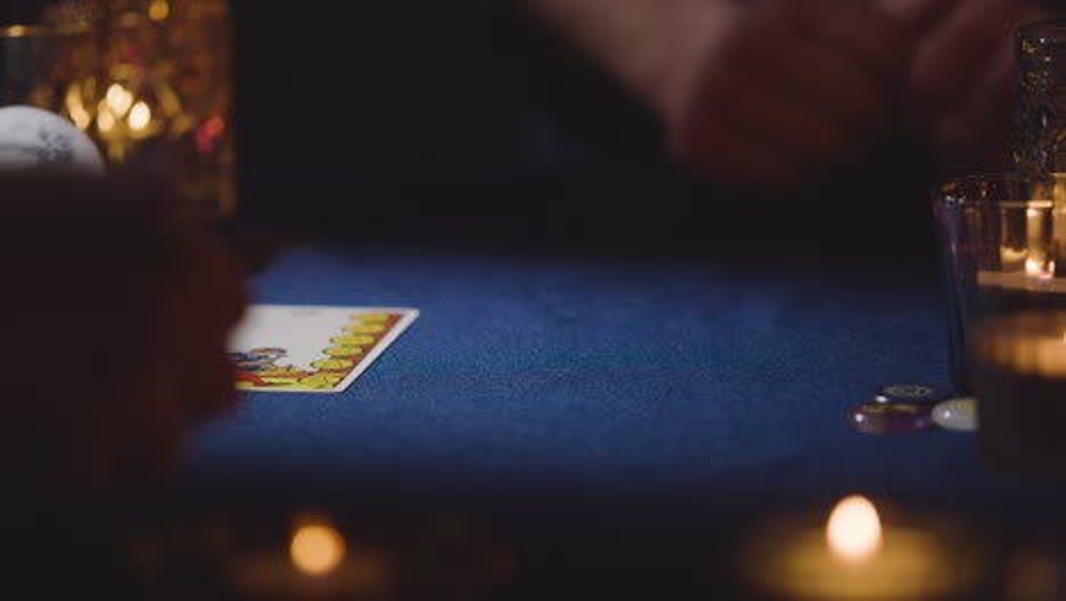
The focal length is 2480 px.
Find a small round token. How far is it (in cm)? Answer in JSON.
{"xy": [891, 417], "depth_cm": 105.9}
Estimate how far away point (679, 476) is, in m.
0.987
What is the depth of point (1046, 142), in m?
1.202
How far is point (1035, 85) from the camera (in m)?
1.197
